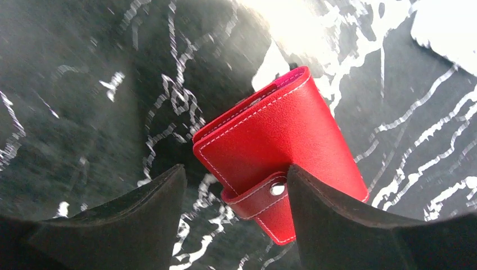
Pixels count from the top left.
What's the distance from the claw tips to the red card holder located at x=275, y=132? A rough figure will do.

Around 0.04 m, I'd say.

